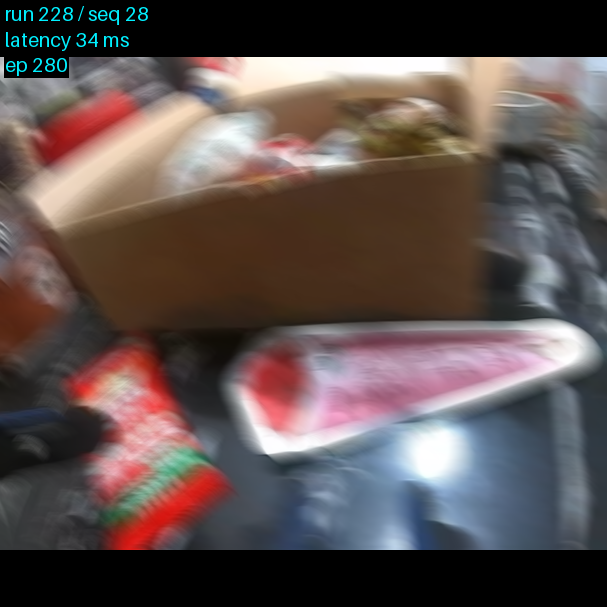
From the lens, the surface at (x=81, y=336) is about 11.0 inches away.
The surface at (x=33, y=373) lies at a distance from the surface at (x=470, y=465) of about 12.4 inches.
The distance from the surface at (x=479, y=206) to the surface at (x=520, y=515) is 4.5 inches.
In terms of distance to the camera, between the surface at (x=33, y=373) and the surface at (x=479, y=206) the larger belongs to the surface at (x=33, y=373).
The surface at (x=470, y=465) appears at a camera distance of 5.0 inches.
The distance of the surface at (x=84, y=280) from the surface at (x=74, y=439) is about 5.3 inches.
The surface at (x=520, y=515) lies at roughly 4.2 inches from the camera.
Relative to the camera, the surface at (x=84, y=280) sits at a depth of 9.0 inches.
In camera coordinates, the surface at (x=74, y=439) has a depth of 4.9 inches.
